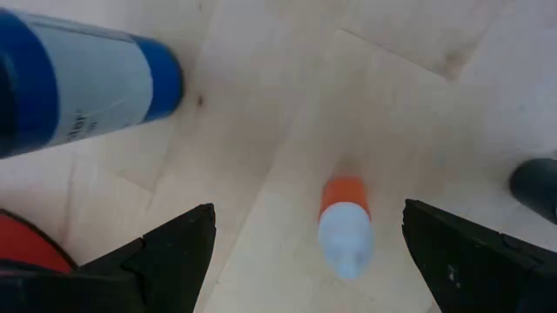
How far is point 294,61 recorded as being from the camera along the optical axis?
10.7 cm

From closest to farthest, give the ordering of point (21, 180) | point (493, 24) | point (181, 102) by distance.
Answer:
point (493, 24)
point (181, 102)
point (21, 180)

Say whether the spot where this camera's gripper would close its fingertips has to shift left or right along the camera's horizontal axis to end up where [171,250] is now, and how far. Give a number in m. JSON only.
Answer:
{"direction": "left", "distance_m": 0.038}

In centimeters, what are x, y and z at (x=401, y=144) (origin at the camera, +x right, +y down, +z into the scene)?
(4.7, -0.6, 10.9)

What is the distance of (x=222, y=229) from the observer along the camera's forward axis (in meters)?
0.14

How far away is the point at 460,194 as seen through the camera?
11.1 cm

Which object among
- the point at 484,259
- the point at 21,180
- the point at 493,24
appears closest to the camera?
the point at 484,259

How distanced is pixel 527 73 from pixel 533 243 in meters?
0.07

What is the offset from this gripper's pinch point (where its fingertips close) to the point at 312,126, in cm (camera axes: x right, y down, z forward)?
(0.2, -3.2, 0.4)

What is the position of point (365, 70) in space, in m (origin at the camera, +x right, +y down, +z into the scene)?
(0.031, -0.033, 0.104)

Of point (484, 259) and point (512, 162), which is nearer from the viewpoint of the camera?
point (484, 259)

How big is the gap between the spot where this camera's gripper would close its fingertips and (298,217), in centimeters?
1.9

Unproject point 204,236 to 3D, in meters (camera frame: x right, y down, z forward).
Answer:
(-0.025, 0.025, 0.092)

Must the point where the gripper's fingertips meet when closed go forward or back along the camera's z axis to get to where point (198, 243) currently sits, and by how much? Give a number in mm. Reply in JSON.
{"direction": "back", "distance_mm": 22}

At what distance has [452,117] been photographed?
0.10 metres

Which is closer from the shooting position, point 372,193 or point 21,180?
point 372,193

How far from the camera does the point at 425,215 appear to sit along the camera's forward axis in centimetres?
8.9

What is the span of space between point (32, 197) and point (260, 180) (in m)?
0.13

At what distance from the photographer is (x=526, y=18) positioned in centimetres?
9.1

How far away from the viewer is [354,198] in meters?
0.10

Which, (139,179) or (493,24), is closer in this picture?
(493,24)

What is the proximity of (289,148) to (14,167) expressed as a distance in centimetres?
14.9

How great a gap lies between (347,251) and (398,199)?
44 millimetres

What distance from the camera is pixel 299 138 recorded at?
0.380ft

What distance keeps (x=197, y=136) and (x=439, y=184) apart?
102 mm

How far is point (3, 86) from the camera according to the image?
0.197 ft

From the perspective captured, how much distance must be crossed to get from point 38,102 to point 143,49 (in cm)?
4.1
